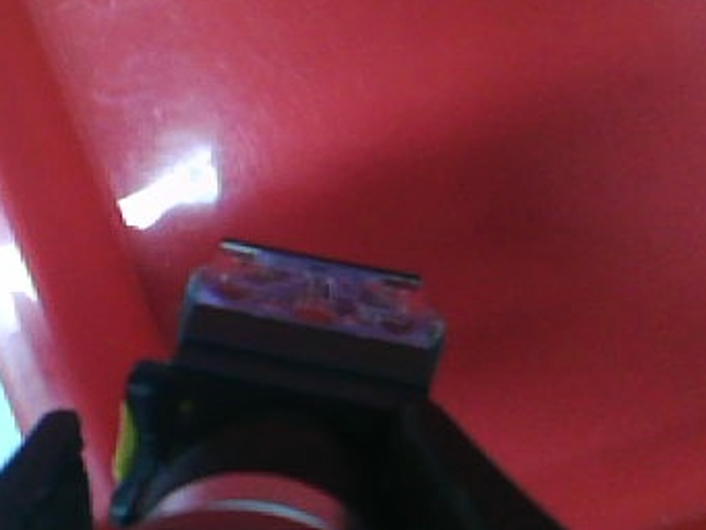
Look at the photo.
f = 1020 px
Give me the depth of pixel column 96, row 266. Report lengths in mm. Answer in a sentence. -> Relative to the camera, pixel column 96, row 266 sits at a depth of 188 mm.
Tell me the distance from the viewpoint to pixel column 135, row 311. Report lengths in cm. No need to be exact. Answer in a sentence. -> In this image, the depth of pixel column 135, row 311 is roughly 20 cm.
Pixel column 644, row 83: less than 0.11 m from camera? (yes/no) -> No
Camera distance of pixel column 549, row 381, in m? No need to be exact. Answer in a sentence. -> Along the camera's viewing axis, pixel column 549, row 381 is 0.21 m out.
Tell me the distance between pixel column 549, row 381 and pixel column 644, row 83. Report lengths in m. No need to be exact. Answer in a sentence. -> The 3D distance between pixel column 549, row 381 and pixel column 644, row 83 comes to 0.06 m.
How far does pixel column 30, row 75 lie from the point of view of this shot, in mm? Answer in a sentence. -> The estimated depth of pixel column 30, row 75 from the camera is 184 mm.
